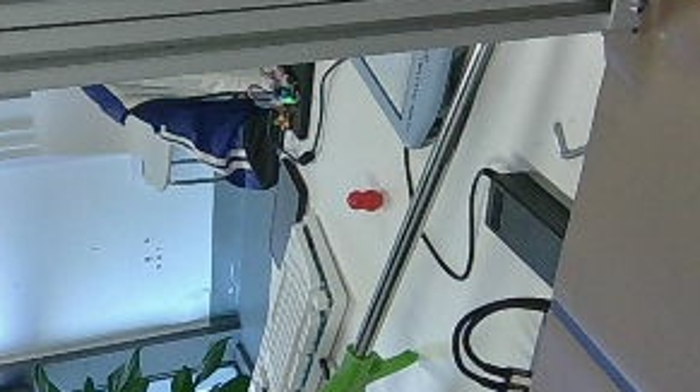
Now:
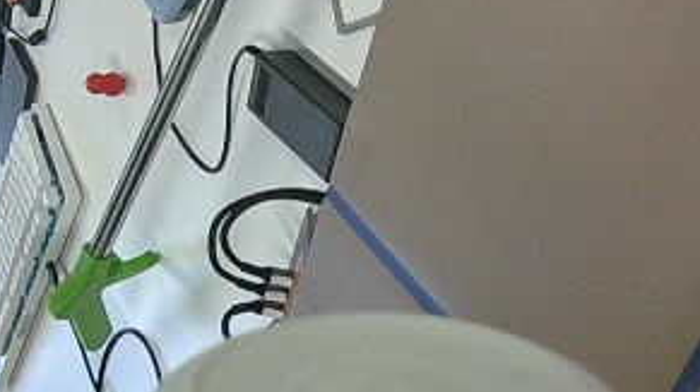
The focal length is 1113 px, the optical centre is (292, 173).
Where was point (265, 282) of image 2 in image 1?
[506, 381]
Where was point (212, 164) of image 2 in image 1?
[460, 272]
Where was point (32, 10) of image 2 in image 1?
[301, 134]
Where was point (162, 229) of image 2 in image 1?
[418, 330]
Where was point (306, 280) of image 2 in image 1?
[538, 381]
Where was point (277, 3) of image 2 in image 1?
[509, 131]
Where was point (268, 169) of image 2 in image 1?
[505, 279]
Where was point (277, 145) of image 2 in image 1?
[512, 257]
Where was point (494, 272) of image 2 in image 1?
[696, 379]
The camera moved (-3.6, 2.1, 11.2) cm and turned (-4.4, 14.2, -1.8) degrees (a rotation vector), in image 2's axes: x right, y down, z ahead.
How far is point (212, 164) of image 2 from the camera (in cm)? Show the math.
Same point in image 1: (460, 272)
Lens distortion: small
Without the rotation = (460, 272) rotated by (4.4, -14.2, 1.8) degrees = (181, 186)
Shift in x = 181 - 212 = -31 px
Pixels from centre = 181 - 292 = -111 px
Depth = (focal length × move right - pixels from centre × move ahead) / shift = (1113 × (-3.6) - (-111) × 11.2) / (-31) = (-4006.8 - (-1243.2)) / (-31) = -2763.6 / (-31) = 89.1 cm
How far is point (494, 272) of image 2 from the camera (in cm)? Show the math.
Same point in image 1: (696, 379)
Lens distortion: small
Without the rotation = (696, 379) rotated by (4.4, -14.2, 1.8) degrees = (397, 290)
Shift in x = 397 - 494 = -97 px
Pixels from centre = 397 - 292 = 105 px
Depth = (focal length × move right - pixels from centre × move ahead) / shift = (1113 × (-3.6) - 105 × 11.2) / (-97) = (-4006.8 - 1176) / (-97) = -5182.8 / (-97) = 53.4 cm
